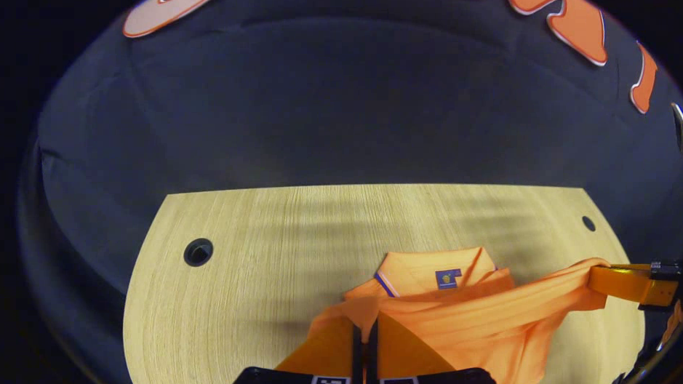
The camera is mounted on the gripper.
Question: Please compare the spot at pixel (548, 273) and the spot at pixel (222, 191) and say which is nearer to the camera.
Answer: The spot at pixel (548, 273).

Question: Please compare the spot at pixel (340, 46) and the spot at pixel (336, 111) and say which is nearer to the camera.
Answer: The spot at pixel (340, 46).

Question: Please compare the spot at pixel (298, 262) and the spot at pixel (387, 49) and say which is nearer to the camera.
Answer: The spot at pixel (387, 49).

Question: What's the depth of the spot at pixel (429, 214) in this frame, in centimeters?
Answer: Looks like 38.1 centimeters.

